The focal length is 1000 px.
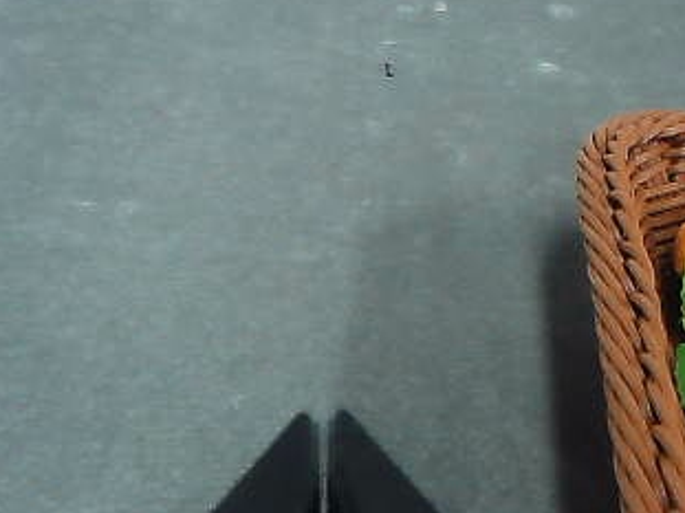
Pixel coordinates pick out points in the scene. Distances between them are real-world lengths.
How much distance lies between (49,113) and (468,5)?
0.24m

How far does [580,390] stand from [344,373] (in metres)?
0.07

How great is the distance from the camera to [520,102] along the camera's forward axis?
1.514 ft

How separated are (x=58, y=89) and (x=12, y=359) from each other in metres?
0.18

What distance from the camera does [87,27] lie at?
508 mm

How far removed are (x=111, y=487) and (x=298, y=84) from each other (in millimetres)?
245

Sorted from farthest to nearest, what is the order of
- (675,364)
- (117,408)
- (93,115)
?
(93,115) → (117,408) → (675,364)

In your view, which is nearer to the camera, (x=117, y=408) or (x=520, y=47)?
(x=117, y=408)

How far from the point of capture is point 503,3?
558 millimetres

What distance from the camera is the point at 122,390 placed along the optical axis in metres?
0.30

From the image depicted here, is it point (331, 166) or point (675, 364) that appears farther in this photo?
point (331, 166)

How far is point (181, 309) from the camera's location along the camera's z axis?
333mm

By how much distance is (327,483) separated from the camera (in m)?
0.11

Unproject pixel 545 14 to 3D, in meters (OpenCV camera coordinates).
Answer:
(0.111, -0.133, 0.544)

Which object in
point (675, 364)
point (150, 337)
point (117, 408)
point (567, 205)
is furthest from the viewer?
point (567, 205)

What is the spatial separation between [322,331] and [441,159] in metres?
0.12

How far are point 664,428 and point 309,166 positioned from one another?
8.67 inches

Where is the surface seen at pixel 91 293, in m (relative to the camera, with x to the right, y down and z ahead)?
(-0.084, 0.012, 0.337)

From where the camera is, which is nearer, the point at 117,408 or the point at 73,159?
the point at 117,408

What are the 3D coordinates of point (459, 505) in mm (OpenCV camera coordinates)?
(31, 66, 272)

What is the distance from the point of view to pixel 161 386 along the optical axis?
0.999 feet

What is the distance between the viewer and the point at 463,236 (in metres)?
0.37

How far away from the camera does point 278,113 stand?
445mm
